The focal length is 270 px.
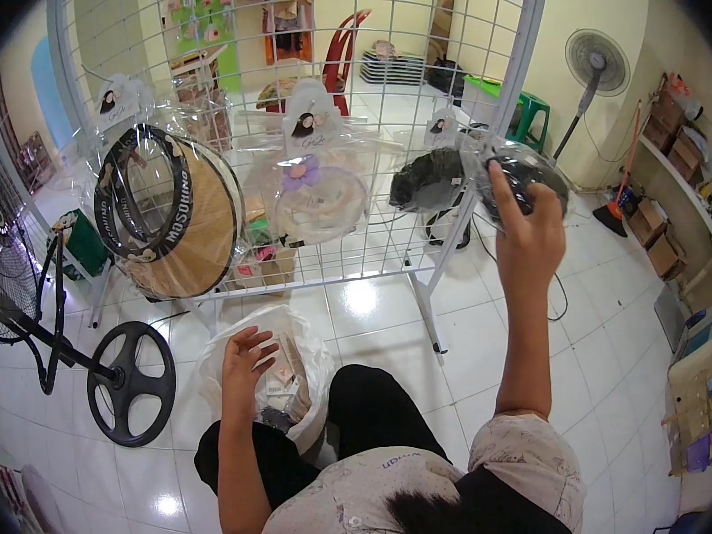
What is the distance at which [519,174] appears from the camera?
245 millimetres

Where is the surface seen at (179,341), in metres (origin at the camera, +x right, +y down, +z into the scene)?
(-0.607, 0.252, 0.771)

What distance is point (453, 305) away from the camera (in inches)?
35.49

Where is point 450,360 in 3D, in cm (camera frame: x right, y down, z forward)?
(30.4, 29.7, 80.4)

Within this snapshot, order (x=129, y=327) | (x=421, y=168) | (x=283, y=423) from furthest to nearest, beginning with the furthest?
1. (x=129, y=327)
2. (x=283, y=423)
3. (x=421, y=168)

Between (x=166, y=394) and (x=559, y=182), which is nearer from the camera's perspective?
(x=559, y=182)

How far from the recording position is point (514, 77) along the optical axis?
312 millimetres

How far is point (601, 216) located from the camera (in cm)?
131.2

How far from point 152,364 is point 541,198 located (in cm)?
107.1

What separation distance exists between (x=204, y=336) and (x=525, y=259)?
877mm

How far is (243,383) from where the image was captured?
31.8 centimetres

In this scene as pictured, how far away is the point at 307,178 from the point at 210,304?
745mm

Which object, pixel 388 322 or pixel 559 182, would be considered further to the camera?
pixel 388 322

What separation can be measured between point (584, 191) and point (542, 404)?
6.723ft

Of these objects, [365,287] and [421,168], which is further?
[365,287]

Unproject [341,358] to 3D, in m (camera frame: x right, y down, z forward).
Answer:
(-0.043, 0.276, 0.796)

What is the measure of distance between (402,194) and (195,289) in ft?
1.174

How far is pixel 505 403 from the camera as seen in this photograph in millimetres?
313

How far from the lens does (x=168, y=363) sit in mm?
713

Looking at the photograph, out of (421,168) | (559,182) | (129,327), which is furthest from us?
(129,327)

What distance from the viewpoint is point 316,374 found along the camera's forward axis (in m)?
0.594

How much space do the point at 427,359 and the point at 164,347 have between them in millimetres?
890

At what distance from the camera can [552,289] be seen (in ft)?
3.088
